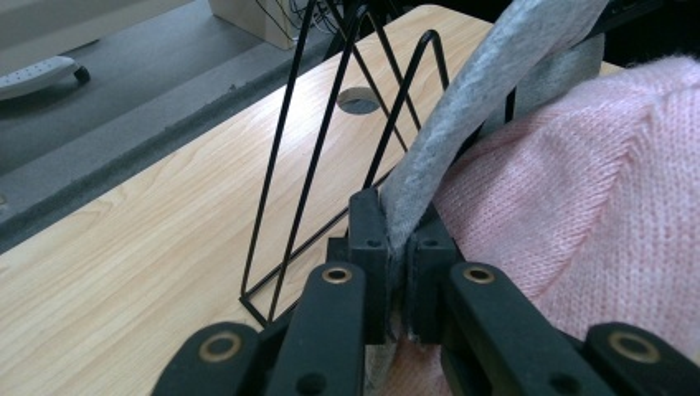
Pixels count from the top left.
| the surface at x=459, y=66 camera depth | 16.9 in |
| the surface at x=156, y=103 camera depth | 53.3 in |
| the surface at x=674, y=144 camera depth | 2.7 in |
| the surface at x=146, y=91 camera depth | 55.1 in |
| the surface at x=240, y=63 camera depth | 59.3 in |
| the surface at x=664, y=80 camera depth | 3.3 in |
